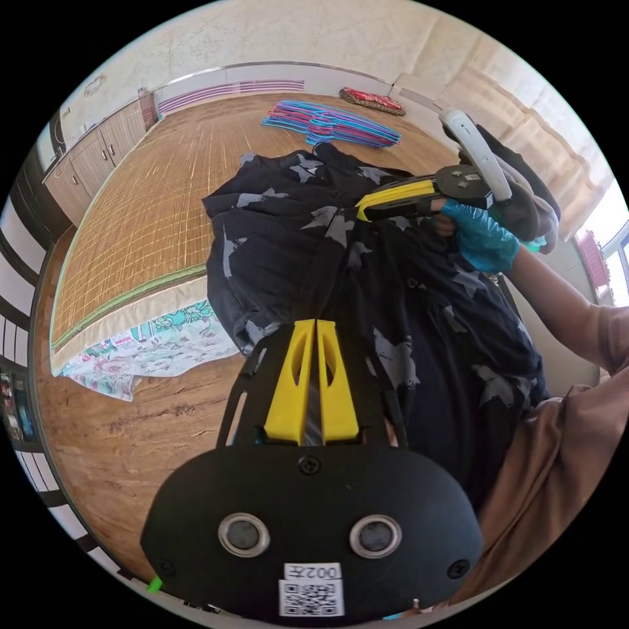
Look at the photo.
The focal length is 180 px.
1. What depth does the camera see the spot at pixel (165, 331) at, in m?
roughly 0.298 meters
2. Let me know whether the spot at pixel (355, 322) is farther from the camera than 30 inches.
no
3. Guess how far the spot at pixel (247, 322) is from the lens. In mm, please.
roughly 316 millimeters
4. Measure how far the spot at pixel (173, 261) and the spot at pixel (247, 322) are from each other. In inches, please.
roughly 8.2 inches
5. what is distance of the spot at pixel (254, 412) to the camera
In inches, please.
roughly 2.6 inches
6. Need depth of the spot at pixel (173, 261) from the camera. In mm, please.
roughly 294 millimeters
